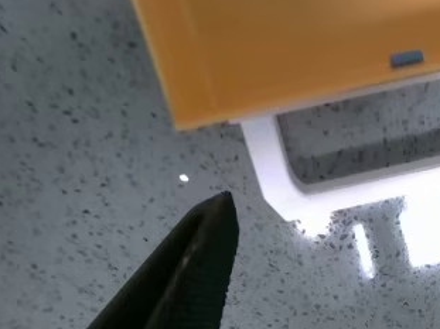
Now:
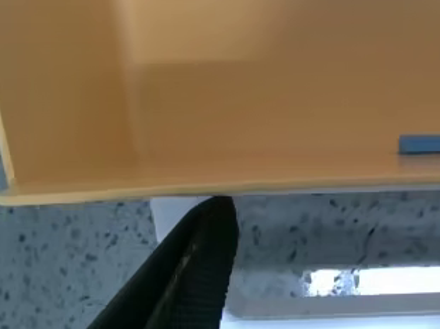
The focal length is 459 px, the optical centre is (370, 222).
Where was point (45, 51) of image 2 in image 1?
out of view
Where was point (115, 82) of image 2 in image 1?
out of view
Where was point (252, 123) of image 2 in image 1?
out of view
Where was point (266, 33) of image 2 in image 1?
out of view
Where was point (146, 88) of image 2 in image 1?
out of view
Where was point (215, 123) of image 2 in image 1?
out of view
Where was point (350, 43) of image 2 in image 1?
out of view
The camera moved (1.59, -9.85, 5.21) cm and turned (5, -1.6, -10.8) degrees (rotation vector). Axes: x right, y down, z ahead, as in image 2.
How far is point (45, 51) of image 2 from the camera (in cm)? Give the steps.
Same point in image 1: out of view, so can't triangulate
Depth by eye: about 11.1 cm
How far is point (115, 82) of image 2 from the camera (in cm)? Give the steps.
Same point in image 1: out of view, so can't triangulate
Depth by eye: about 13.9 cm
